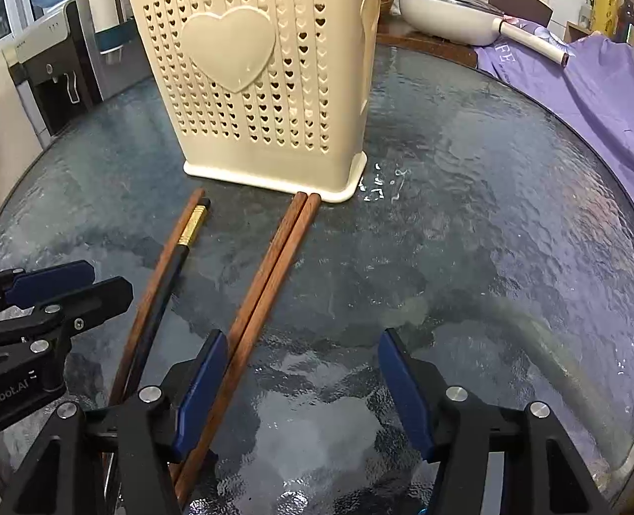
What depth would a depth sensor at the camera report for the point at column 302, row 126 (m)? Leave out the unit. 0.155
Can you tell me whether the point at column 546, row 130 or the point at column 499, row 186 is closer to the camera? point at column 499, row 186
How far off is the point at column 300, row 242 from whoever took this picture (m)? Leave out the unit. 0.168
Of the point at column 236, row 175 and the point at column 482, row 299, which has the smaller depth? point at column 482, row 299
Where along the depth axis is the point at column 257, row 292, counting from the camera (m)? Leave out the unit. 0.147
how far the point at column 300, row 242 from the point at column 257, row 292
Measure in m. Leave out the unit. 0.039
